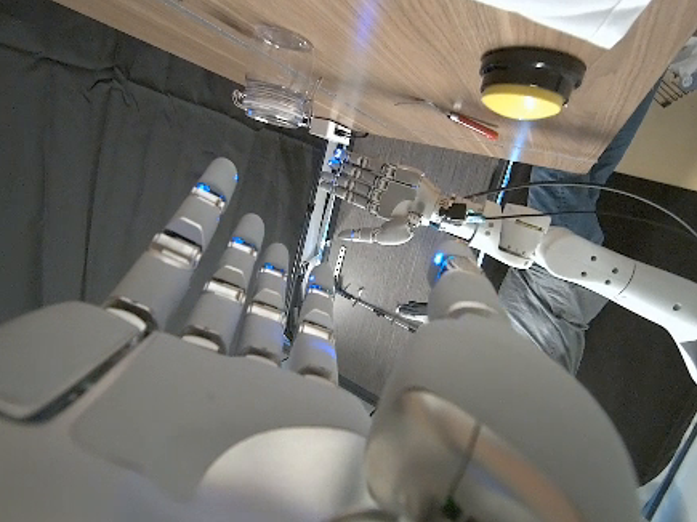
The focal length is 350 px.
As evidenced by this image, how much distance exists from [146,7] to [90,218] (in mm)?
485

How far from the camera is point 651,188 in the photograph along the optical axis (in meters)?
1.75

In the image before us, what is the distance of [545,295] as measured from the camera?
5.091 feet

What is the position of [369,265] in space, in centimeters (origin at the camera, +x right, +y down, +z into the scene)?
(13.6, 2.9, 248.3)

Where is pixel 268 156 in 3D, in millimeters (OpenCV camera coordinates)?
(-255, -303, 1107)

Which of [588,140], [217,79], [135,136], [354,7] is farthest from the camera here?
[217,79]

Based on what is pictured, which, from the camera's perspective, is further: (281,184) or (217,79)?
(281,184)

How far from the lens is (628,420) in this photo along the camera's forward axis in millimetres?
1807

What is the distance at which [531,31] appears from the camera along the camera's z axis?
0.29m

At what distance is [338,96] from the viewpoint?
69.9 centimetres

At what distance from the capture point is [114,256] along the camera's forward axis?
2.694 ft

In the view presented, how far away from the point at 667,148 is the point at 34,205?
2300mm

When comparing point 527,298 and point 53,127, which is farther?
point 527,298

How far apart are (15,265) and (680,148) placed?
93.92 inches

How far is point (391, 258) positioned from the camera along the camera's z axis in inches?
94.81

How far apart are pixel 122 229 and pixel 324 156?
2.483 feet

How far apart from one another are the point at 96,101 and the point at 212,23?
39.0 centimetres

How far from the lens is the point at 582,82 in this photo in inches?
14.23

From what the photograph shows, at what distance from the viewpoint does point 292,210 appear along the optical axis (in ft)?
4.34

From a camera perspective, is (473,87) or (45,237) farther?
(45,237)

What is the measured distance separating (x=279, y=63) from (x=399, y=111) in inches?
12.77

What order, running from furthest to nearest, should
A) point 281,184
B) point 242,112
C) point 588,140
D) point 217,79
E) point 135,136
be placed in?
point 281,184
point 242,112
point 217,79
point 135,136
point 588,140

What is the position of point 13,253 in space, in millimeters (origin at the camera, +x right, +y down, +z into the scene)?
(-653, -13, 648)
